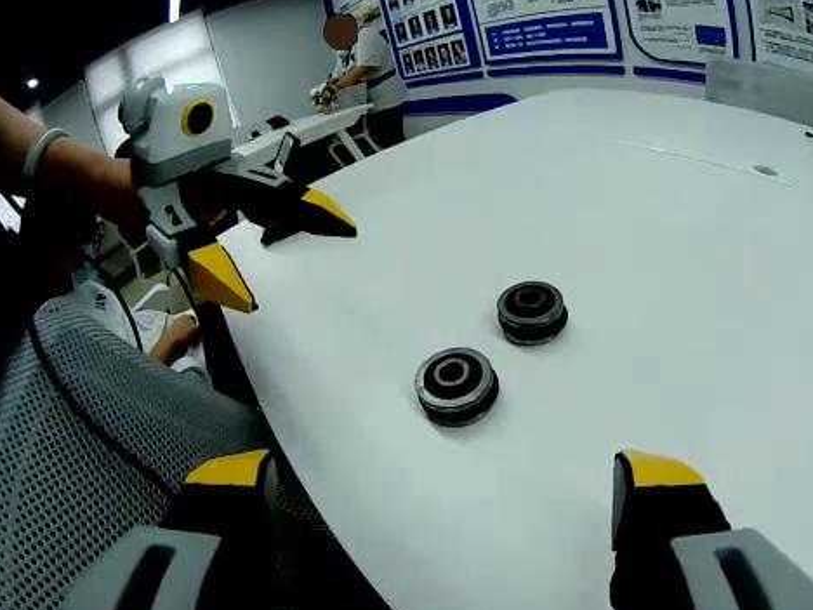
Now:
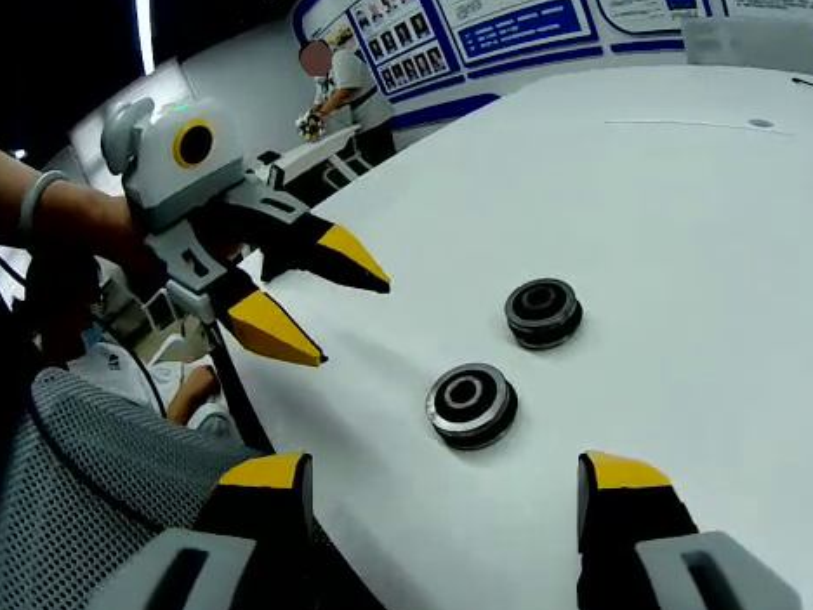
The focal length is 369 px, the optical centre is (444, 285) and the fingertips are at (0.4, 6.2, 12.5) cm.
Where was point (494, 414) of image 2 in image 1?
[477, 396]
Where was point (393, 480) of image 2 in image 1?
[375, 442]
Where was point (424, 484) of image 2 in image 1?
[406, 450]
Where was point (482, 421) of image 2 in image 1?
[465, 400]
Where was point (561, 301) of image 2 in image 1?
[550, 303]
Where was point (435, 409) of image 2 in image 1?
[423, 384]
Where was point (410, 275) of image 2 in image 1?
[401, 257]
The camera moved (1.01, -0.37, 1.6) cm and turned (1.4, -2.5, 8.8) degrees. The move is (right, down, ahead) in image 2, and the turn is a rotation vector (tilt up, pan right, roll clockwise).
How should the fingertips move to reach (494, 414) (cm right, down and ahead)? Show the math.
Match in image 1: (477, 396)
Lens distortion: small
Without the rotation = (477, 396) rotated by (-1.4, 2.5, -8.8) degrees = (511, 399)
Parallax in x = 511 − 494 = 17 px
Pixels from centre = 511 − 444 = 67 px
Depth = (focal length × move right − pixels from centre × move ahead) / parallax = (369 × 1.01 − 67 × 1.6) / 17 = (372.69 − 107.2) / 17 = 265.49 / 17 = 15.6 cm
Right of the camera ≈ 2.2 cm
Down from the camera ≈ 5.8 cm
From the fingertips = (right, down, depth) − fingertips = (2.2, 5.8, 15.6) − (0.4, 6.2, 12.5) = (1.8, -0.4, 3.1) cm
Between the fingers? no
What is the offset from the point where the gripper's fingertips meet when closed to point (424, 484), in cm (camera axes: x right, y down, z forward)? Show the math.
Match in image 1: (406, 450)
Lens distortion: large, but it has little effect on this depth
Without the rotation = (406, 450) rotated by (-1.4, 2.5, -8.8) degrees = (448, 463)
Parallax in x = 448 − 424 = 24 px
Pixels from centre = 448 − 444 = 4 px
Depth = (focal length × move right − pixels from centre × move ahead) / parallax = (369 × 1.01 − 4 × 1.6) / 24 = (372.69 − 6.4) / 24 = 366.29 / 24 = 15.3 cm
Right of the camera ≈ -0.9 cm
Down from the camera ≈ 9.2 cm
From the fingertips = (right, down, depth) − fingertips = (-0.9, 9.2, 15.3) − (0.4, 6.2, 12.5) = (-1.3, 3.0, 2.8) cm
Between the fingers? no
